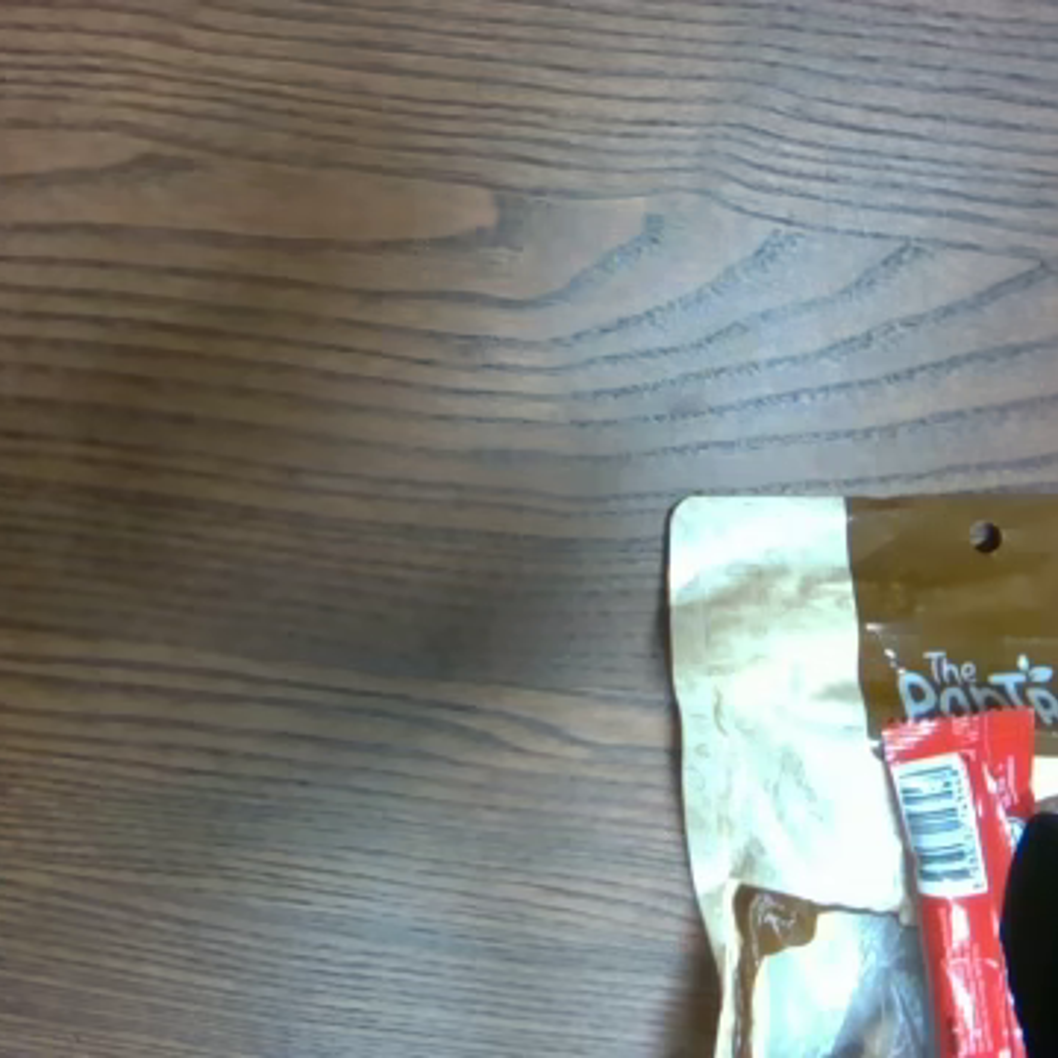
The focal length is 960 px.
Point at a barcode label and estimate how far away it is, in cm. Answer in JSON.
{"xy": [930, 780], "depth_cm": 22.1}
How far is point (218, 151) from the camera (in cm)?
22.8
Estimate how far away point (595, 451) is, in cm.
23.9
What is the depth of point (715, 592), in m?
0.241
